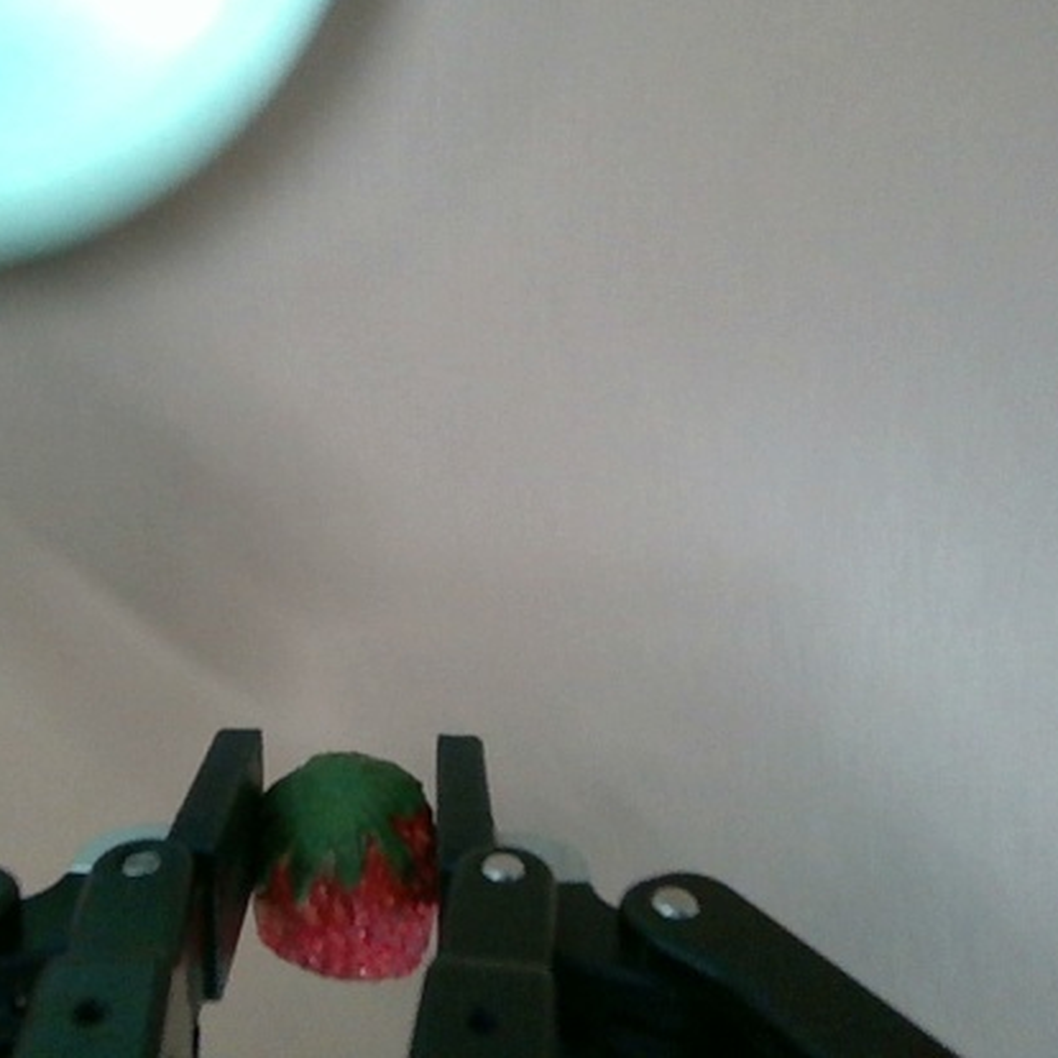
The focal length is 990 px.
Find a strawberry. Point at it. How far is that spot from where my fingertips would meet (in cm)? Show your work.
Where the fingertips would meet: pixel (347, 830), depth ≈ 16.4 cm
Strawberry: pixel (343, 880), depth ≈ 13.1 cm
Forward = object depth - fingertip depth = 13.1 - 16.4 = -3.3 cm
Right of the fingertips ≈ 0.2 cm
Down from the fingertips ≈ -0.6 cm
Distance = √(forward² + right² + down²) = √((-3.3)² + 0.2² + (-0.6)²) = 3.4 cm
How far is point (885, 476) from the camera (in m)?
0.231
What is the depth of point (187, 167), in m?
0.226
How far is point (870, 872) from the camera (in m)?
0.242
